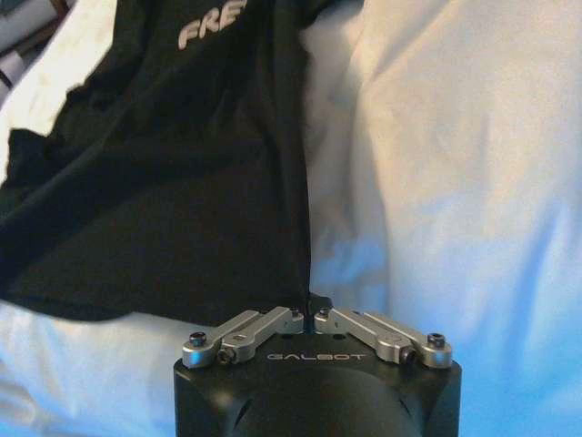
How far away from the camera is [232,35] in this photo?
1.284 ft

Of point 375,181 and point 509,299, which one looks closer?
point 509,299

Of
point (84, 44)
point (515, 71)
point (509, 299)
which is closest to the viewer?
point (509, 299)

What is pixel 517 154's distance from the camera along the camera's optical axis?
0.222 metres

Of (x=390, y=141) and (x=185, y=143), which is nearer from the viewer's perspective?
(x=390, y=141)

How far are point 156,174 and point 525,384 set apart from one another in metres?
0.308

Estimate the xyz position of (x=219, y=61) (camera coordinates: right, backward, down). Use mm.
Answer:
(-71, -378, -171)

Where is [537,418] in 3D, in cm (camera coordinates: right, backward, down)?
(14.4, -20.2, 11.2)

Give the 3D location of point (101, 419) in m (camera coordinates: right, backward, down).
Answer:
(-0.156, -0.297, 0.166)

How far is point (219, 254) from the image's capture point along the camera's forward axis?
10.41 inches

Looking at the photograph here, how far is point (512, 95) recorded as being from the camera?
0.239m

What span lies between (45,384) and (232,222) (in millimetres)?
240

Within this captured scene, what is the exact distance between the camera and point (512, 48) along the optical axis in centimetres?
25.4

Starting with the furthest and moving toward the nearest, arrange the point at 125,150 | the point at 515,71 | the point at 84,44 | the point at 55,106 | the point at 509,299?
the point at 84,44
the point at 55,106
the point at 125,150
the point at 515,71
the point at 509,299

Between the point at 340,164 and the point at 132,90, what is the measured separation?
0.354m

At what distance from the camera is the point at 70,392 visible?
31.3cm

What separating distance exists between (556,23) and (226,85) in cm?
28.1

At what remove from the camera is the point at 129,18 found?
0.578 meters

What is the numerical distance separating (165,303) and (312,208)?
132 mm

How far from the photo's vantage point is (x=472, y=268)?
0.211 metres

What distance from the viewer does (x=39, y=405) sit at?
332 mm

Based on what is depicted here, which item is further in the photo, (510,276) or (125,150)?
(125,150)

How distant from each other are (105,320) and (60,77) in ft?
1.847
